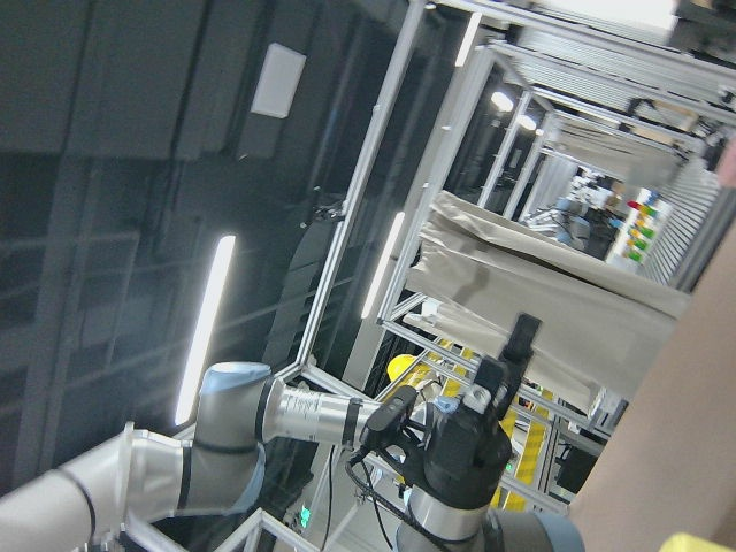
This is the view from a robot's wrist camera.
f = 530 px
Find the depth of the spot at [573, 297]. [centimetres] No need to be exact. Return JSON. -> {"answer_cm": 189}
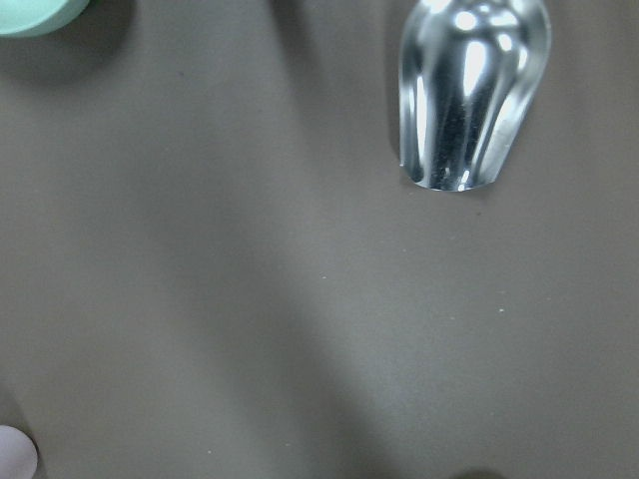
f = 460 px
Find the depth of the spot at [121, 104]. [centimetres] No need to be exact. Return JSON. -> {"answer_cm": 35}
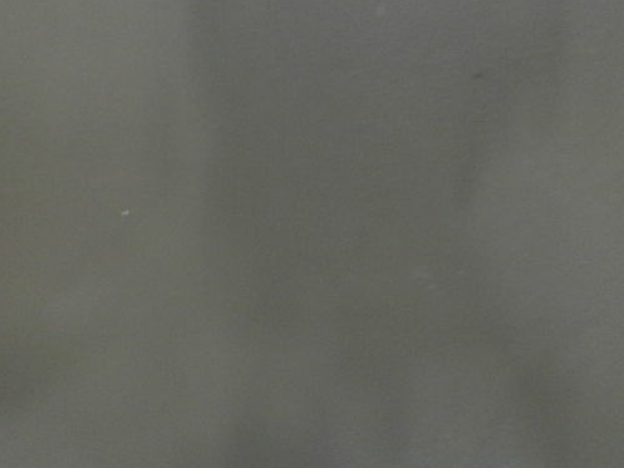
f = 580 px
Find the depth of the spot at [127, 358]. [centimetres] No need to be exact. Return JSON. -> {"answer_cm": 32}
